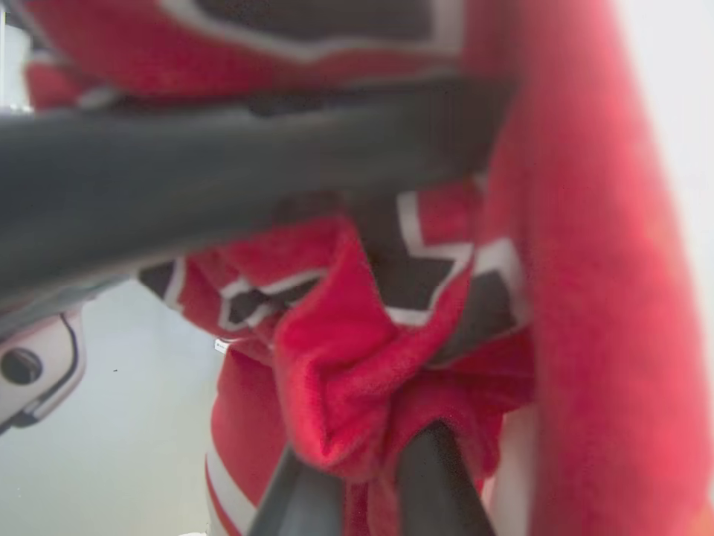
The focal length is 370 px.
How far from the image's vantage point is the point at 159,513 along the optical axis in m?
0.575

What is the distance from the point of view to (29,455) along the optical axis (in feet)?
1.983

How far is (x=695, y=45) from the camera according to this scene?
0.473 m

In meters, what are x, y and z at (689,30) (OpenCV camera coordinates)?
(0.456, -0.326, 0.474)

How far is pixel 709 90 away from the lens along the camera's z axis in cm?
47.1

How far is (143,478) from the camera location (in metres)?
0.619

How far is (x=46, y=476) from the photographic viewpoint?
22.58 inches

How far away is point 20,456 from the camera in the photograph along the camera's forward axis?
1.972ft

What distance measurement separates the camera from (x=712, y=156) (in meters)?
0.481

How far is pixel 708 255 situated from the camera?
49.8cm
